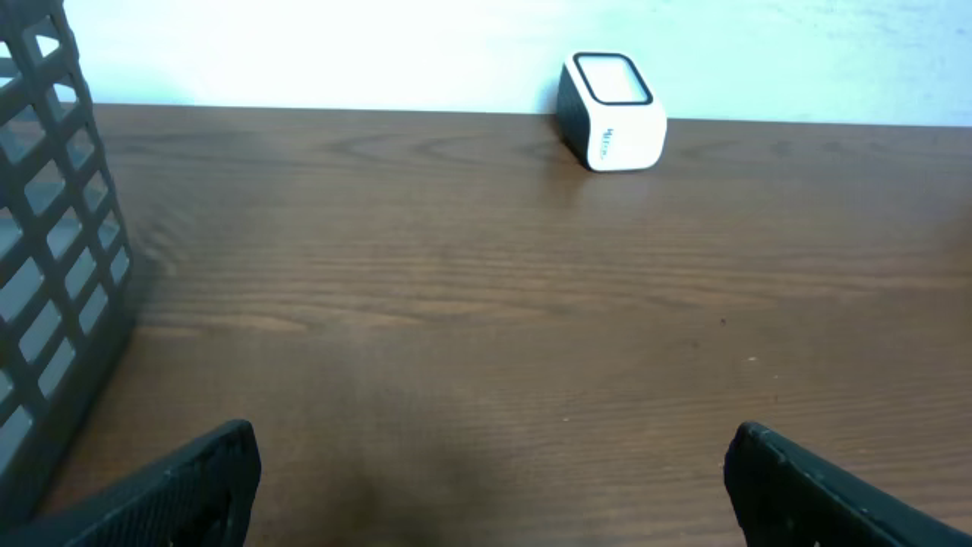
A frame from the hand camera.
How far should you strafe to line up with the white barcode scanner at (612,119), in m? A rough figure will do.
right by 0.12 m
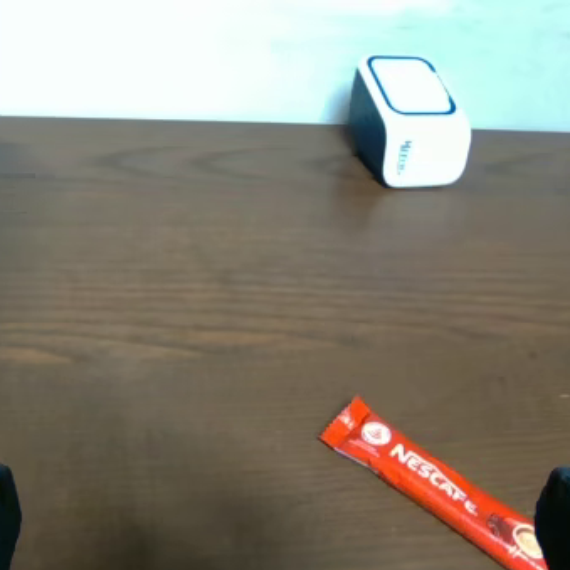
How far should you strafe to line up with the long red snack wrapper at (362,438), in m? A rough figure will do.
right by 0.05 m
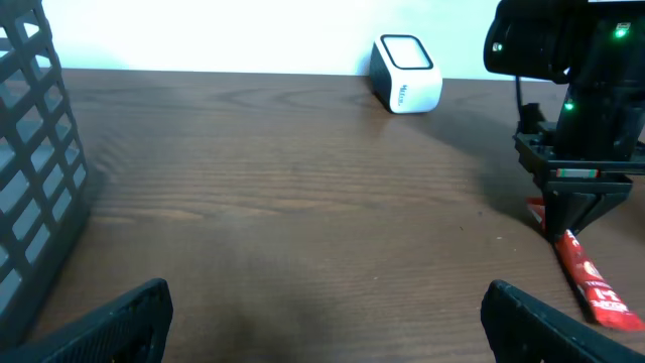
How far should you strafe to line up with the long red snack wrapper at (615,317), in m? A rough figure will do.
right by 0.23 m
